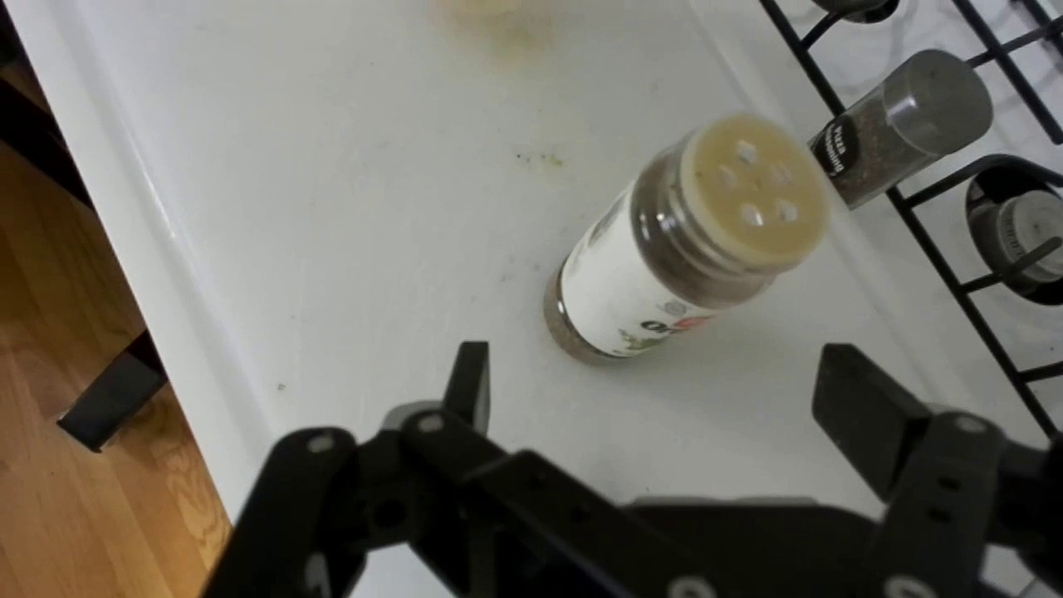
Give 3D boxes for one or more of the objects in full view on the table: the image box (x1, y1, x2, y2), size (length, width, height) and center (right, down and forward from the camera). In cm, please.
1. spice jar: [544, 113, 830, 363]; [4.2, 4.0, 10.7]; [3.7, -0.8, 19.0] cm

